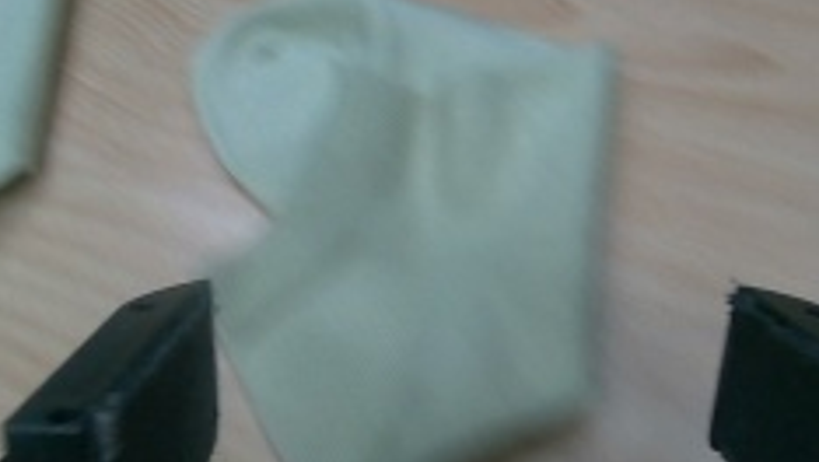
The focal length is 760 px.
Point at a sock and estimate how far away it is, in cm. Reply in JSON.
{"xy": [404, 120], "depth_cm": 18.5}
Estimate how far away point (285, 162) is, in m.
0.181
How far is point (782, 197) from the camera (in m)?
0.163
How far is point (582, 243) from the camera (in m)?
0.162
